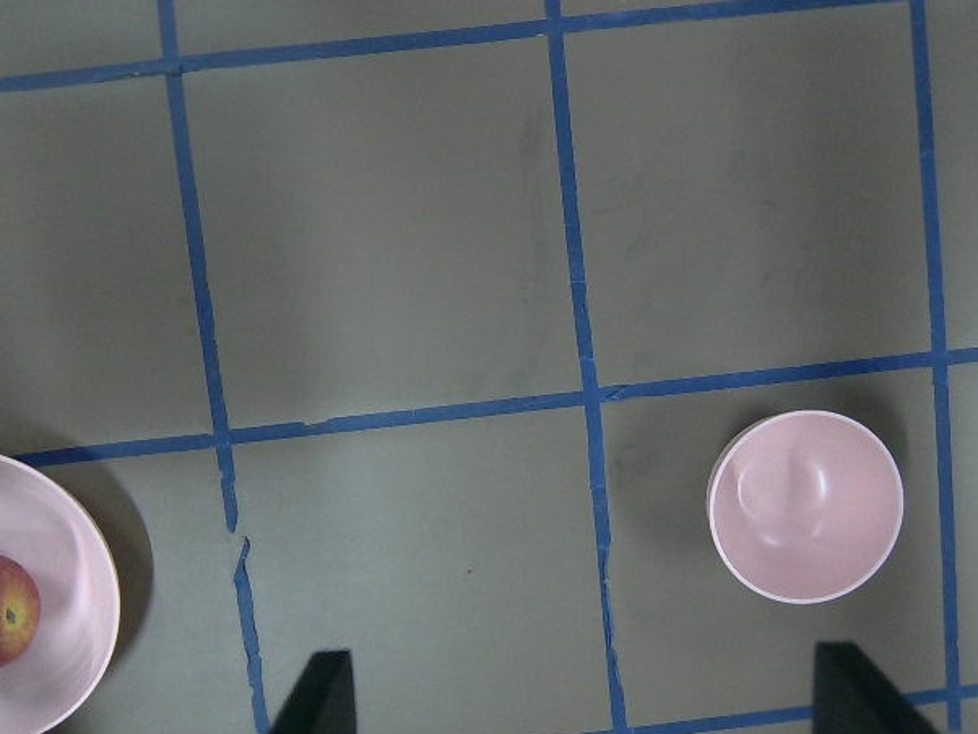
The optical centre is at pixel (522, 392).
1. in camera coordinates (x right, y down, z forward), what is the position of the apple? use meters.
(-0.311, 0.127, 0.465)
